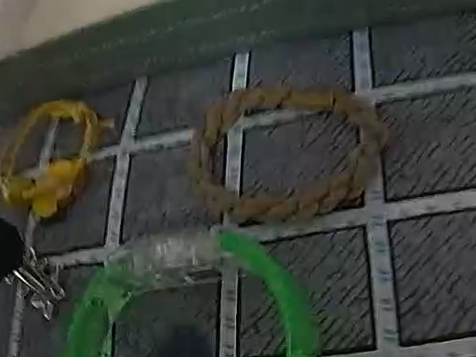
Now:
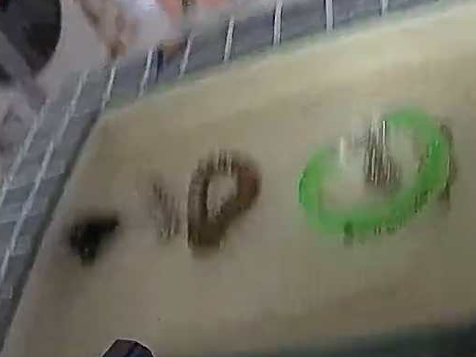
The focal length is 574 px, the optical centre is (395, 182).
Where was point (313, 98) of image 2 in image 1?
out of view
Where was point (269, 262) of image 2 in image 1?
out of view
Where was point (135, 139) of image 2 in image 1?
out of view
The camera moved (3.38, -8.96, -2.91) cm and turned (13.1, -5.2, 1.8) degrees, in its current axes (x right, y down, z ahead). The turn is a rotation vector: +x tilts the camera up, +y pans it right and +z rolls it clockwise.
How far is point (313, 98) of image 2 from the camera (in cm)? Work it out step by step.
In image 1: out of view, so can't triangulate
Estimated depth ≈ 35.2 cm
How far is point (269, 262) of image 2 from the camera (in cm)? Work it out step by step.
In image 1: out of view, so can't triangulate
Estimated depth ≈ 27.2 cm
